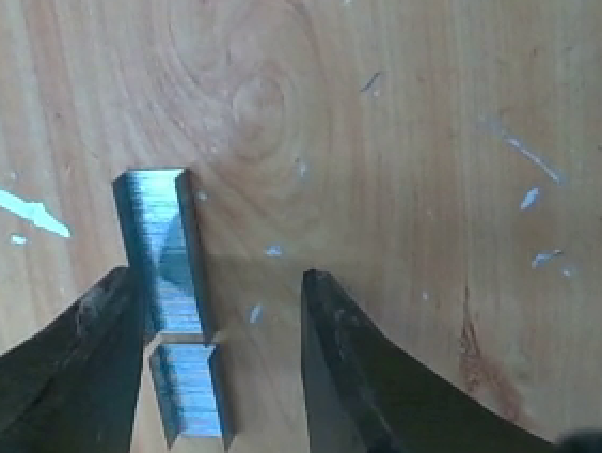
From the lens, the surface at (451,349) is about 15.2 centimeters away.
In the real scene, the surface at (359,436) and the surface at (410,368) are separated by 2.3 centimeters, point to point.
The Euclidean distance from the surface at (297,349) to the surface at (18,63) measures 7.5 centimeters.
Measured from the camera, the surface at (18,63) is 14.9 centimeters away.
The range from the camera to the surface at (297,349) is 15.9 centimeters.
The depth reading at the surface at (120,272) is 14.6 centimeters.
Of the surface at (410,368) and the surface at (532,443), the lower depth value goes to the surface at (532,443).
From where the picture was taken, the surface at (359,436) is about 7.8 centimeters away.
